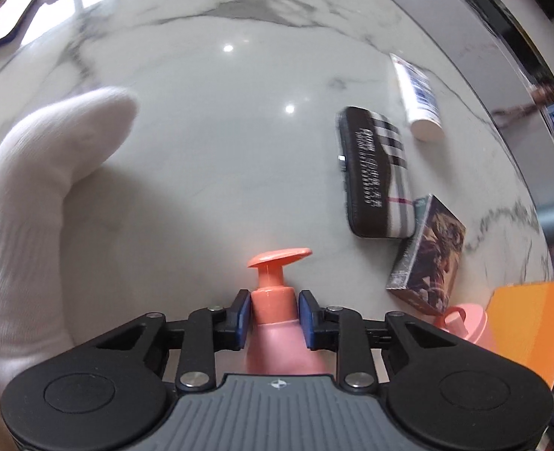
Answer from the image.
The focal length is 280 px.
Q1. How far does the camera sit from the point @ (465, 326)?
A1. 0.170 metres

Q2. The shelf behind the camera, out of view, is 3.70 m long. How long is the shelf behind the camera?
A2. The shelf behind the camera is 3.70 m long.

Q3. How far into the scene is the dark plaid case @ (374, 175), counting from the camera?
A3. 0.189 metres

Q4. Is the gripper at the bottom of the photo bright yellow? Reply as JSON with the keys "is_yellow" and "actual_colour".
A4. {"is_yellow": false, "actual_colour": "black"}

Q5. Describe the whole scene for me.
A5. A wrist or gripper camera looks down at a pale, marble-patterned surface, with a black gripper along the bottom edge and a pink pump bottle by its fingers. Several small items sit towards the right, including a black object with a striped side and a dark patterned box. A thick, rounded white object stands at the left, and something orange shows at the right edge.

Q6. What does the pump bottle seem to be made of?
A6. It seems to be made of plastic.

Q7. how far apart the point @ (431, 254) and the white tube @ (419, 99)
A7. 0.150 metres

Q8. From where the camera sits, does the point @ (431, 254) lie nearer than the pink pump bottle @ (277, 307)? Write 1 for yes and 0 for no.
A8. 0

